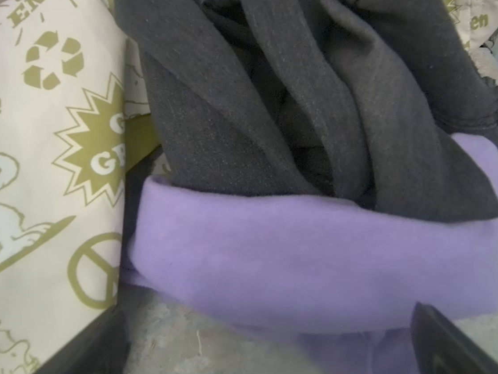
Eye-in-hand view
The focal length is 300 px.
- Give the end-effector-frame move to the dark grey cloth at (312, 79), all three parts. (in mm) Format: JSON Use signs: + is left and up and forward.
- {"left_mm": -18, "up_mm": 59, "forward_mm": 53}
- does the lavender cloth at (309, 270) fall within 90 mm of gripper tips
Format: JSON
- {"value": true}
